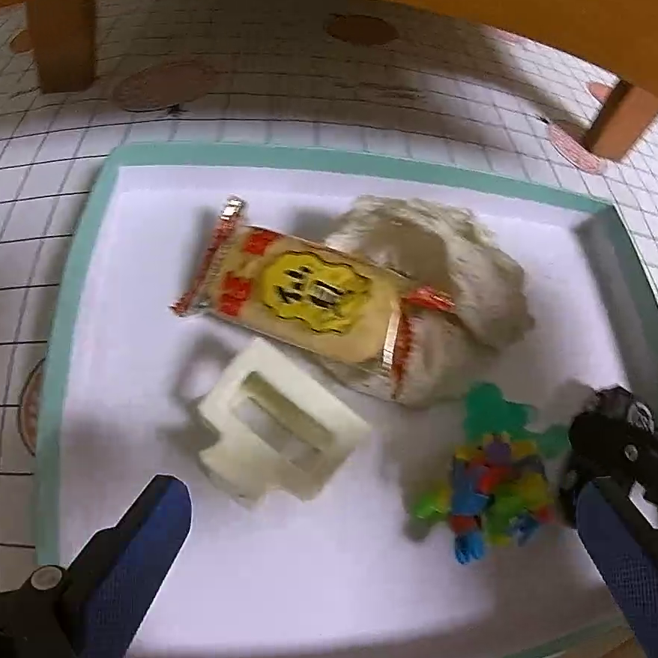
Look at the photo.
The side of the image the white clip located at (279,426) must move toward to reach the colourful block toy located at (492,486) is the right.
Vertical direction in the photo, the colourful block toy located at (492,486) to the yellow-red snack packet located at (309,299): up.
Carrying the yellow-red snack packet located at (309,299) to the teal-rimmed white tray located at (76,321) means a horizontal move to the left in the frame.
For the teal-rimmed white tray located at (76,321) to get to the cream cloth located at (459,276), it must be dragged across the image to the right.
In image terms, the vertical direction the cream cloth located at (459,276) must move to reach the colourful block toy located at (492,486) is down.
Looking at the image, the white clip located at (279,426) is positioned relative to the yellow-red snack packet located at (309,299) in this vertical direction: down.
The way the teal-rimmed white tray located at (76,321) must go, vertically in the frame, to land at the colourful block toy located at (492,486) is down.
